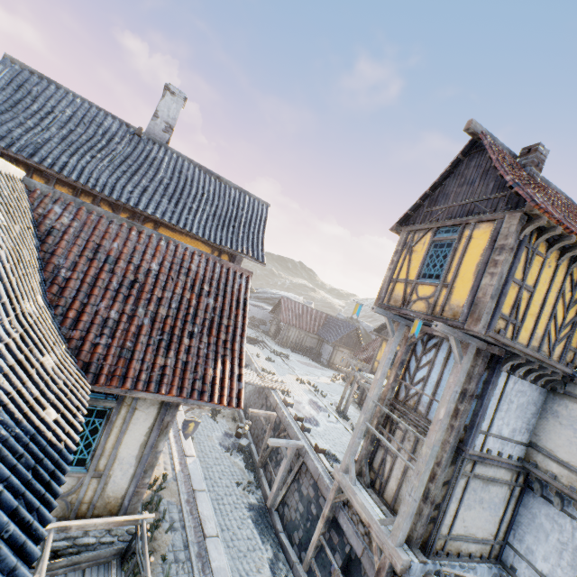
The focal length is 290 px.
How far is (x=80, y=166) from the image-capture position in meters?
9.06

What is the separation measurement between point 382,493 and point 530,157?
11.6 meters

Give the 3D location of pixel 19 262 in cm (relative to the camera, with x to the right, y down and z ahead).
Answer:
(-412, -39, 442)

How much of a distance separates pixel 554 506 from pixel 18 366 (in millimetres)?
12468

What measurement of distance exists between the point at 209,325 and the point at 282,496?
1022 centimetres

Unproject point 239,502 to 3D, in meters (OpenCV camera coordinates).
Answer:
(-2.21, 9.62, 12.96)

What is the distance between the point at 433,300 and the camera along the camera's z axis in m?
8.12

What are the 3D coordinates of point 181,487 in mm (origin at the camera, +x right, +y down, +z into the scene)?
(-2980, 5545, 8047)

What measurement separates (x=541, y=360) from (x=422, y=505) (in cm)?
500

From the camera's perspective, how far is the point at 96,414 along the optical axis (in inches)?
218

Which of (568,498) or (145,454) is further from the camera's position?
(568,498)

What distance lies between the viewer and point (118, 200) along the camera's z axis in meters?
9.23

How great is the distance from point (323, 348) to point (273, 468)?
2323cm

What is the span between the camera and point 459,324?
7.12 m

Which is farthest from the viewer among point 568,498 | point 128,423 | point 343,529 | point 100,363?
point 343,529

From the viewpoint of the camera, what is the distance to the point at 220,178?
13.0 m

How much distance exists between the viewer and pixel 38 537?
2385 mm

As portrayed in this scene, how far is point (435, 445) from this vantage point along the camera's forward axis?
25.1ft

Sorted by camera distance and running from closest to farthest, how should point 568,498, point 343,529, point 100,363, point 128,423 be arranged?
1. point 100,363
2. point 128,423
3. point 568,498
4. point 343,529

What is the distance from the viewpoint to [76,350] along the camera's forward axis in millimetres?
5203

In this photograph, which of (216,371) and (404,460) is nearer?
(216,371)

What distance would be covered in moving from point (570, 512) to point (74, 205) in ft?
48.0
